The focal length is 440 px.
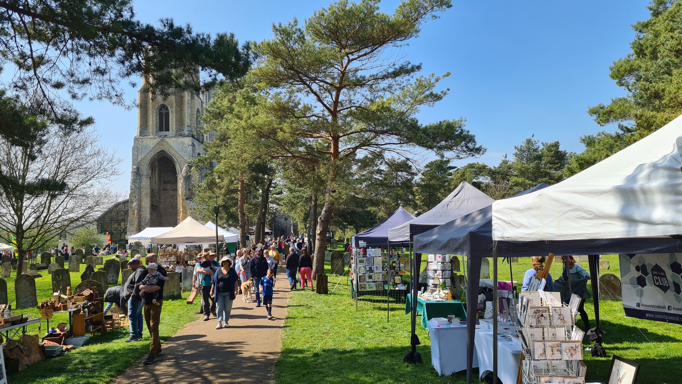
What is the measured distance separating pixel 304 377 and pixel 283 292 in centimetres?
1000

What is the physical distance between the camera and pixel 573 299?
5898mm

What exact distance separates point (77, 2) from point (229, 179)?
22877 mm

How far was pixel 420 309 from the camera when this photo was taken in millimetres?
10344

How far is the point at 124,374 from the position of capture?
6621mm

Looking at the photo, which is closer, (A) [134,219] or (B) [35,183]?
(B) [35,183]

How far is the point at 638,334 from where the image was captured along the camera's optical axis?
27.8 ft

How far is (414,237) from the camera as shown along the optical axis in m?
7.17

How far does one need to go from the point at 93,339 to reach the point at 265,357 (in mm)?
4049

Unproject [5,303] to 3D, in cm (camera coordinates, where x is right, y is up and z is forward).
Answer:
(-990, -327, 1286)

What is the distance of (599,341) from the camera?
7168 mm

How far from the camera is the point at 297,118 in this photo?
55.3ft

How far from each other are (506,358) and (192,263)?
68.1 ft

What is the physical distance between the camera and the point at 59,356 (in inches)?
299

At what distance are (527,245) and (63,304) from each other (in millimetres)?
8589

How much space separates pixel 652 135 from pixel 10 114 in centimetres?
930

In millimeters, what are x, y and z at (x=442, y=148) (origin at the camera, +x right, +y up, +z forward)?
(3732, 1617, 16109)

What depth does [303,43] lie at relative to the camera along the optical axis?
49.1ft

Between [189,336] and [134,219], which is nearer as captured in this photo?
[189,336]

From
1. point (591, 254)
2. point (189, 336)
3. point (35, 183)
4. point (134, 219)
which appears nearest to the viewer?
point (591, 254)

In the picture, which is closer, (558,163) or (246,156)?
(246,156)

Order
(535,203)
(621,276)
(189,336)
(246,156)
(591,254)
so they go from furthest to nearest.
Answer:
1. (246,156)
2. (189,336)
3. (621,276)
4. (591,254)
5. (535,203)

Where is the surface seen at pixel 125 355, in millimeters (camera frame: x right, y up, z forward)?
(-3724, -2827, 7535)
